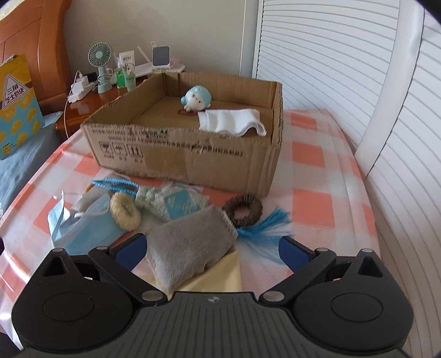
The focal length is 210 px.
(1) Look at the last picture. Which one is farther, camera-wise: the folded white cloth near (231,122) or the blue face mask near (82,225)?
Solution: The folded white cloth.
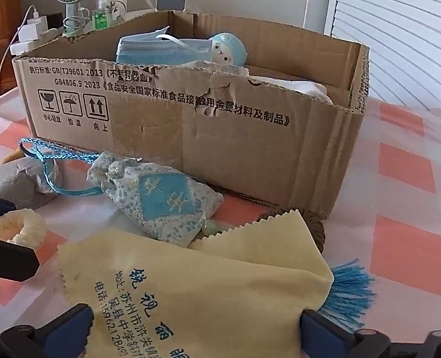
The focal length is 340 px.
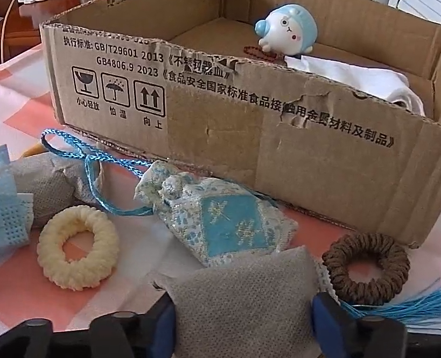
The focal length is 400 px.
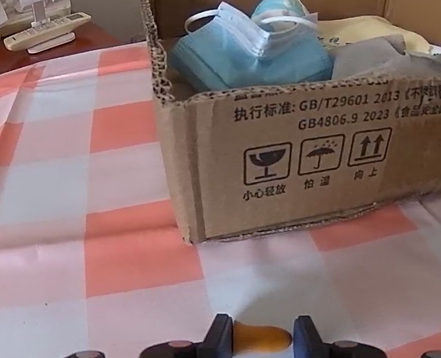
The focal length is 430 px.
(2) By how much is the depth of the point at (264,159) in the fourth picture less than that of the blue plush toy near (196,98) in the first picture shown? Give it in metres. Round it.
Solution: 0.16 m.
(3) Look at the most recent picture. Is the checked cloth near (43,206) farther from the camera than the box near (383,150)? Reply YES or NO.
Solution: YES.
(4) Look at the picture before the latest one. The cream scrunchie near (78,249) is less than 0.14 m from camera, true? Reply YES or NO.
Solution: NO.
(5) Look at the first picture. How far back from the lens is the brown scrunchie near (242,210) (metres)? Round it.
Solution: 0.22 m.
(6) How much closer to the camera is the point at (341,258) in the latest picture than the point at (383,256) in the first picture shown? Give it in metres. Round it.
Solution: 0.07 m.
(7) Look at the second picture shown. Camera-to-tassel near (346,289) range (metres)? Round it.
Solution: 0.16 m.
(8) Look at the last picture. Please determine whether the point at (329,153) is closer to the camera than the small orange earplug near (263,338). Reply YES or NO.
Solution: NO.
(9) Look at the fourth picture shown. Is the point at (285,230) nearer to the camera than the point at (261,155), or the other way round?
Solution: The point at (261,155).
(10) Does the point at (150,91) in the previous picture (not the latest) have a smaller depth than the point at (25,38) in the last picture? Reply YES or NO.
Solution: YES.
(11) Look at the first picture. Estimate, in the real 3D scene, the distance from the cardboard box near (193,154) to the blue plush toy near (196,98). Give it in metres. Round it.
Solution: 0.17 m.
